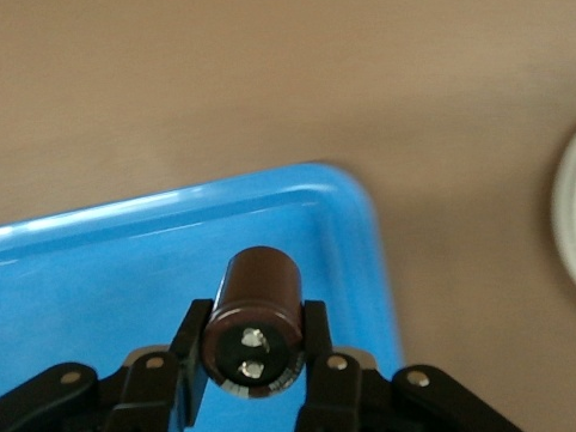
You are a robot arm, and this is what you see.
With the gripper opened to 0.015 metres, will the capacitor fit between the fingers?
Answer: no
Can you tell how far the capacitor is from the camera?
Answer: 0.133 metres
